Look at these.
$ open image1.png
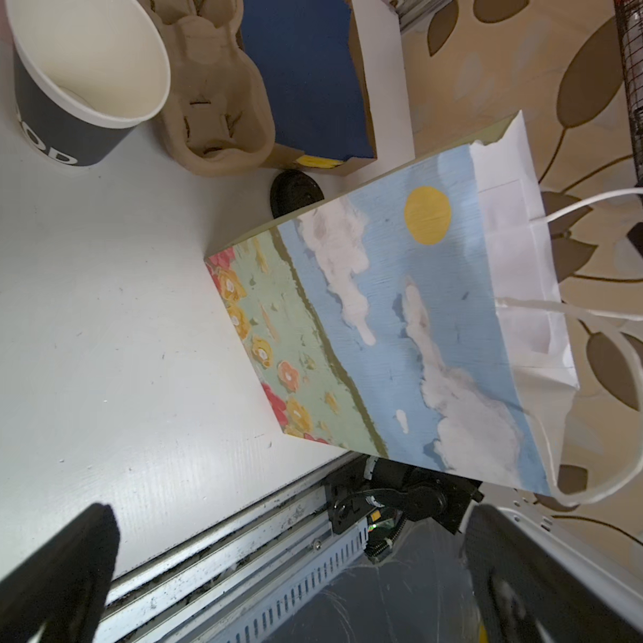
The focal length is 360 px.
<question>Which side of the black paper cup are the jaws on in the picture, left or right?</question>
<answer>right</answer>
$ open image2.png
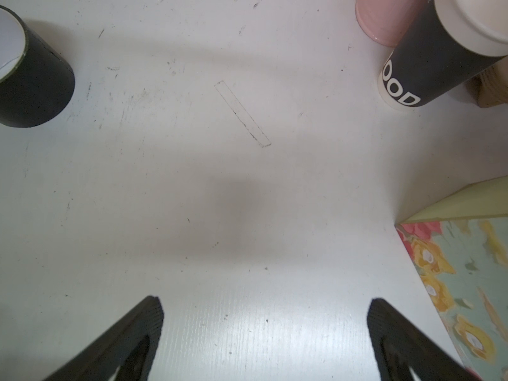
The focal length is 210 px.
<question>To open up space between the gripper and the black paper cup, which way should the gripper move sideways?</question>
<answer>right</answer>
